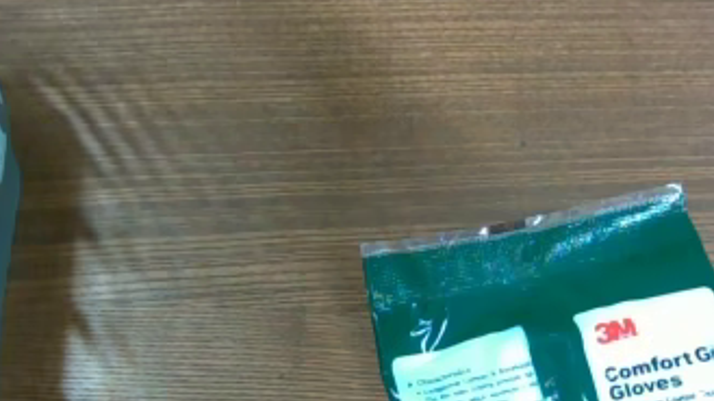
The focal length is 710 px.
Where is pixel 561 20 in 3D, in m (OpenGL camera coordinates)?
(0.091, 0.080, -0.327)

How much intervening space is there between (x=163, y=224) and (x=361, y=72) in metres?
0.108

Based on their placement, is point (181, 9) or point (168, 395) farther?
point (181, 9)

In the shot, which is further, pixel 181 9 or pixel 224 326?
pixel 181 9

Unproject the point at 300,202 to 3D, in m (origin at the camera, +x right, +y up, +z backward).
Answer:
(-0.024, -0.001, -0.292)

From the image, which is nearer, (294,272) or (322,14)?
(294,272)

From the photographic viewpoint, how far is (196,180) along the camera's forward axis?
11.50 inches

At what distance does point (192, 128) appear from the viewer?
0.300 metres

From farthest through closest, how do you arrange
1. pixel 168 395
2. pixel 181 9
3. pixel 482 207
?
pixel 181 9, pixel 482 207, pixel 168 395

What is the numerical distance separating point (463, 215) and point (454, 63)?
70mm

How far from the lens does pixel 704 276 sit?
278mm

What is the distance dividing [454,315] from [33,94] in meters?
0.202

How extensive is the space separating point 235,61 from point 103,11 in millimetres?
66

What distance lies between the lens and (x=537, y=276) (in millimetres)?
275

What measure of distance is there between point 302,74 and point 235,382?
0.442ft

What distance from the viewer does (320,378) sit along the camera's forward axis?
26.9 cm

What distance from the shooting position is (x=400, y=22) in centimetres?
32.2

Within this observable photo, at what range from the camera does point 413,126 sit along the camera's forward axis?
0.306 metres

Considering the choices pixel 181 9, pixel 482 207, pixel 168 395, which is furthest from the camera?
pixel 181 9

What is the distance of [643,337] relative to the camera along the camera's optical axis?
26.7 cm

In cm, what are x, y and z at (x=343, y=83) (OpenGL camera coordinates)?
(-0.6, 5.1, -31.1)

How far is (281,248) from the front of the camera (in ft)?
0.936

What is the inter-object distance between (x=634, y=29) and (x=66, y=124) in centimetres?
25.4
